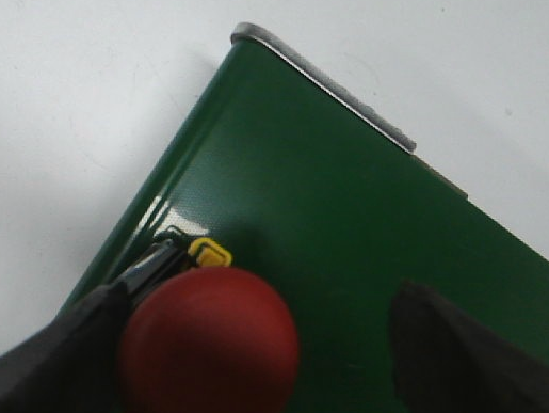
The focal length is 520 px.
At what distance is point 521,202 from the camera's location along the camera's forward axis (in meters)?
0.311

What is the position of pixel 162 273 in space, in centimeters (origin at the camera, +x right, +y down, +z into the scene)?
(-3.3, 2.0, 15.4)

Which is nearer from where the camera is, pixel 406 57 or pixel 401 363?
pixel 401 363

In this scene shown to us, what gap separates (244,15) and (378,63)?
7.6 centimetres

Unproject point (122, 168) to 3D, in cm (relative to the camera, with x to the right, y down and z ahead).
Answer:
(-7.0, -1.8, 23.8)

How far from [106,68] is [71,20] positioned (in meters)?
0.025

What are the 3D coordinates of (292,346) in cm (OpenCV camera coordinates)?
(0.4, 3.1, 11.5)

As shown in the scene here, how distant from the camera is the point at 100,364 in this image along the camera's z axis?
10.3 cm

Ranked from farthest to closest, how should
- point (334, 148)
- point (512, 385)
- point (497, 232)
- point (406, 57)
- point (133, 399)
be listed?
point (406, 57), point (497, 232), point (334, 148), point (133, 399), point (512, 385)

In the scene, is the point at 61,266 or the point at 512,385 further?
the point at 61,266

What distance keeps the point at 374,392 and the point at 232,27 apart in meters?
0.176

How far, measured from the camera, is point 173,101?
0.245 meters

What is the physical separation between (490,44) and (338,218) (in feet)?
0.571

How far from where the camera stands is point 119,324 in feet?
0.377

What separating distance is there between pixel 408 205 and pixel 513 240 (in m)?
0.051

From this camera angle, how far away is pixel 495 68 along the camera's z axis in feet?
0.996

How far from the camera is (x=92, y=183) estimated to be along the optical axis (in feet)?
0.768

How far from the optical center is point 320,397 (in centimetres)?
19.6

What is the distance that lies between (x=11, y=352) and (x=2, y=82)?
173mm

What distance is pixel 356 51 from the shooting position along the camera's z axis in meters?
0.275

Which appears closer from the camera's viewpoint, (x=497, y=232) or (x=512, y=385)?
(x=512, y=385)

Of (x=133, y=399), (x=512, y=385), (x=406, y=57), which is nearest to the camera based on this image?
(x=512, y=385)

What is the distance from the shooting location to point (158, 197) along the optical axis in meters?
0.178
